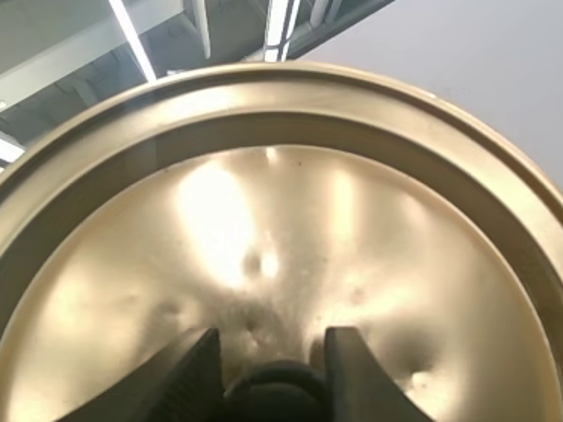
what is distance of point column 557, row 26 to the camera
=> It's about 39.2 cm away.
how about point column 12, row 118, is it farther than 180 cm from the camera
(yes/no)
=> yes
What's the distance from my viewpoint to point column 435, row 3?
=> Looks like 40.2 cm.
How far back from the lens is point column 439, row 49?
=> 39.3 cm, roughly.
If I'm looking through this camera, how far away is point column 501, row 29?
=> 39.3 cm from the camera.
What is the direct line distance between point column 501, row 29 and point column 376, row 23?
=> I'd say 8.7 cm.
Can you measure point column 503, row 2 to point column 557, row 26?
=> Close to 4.1 cm.
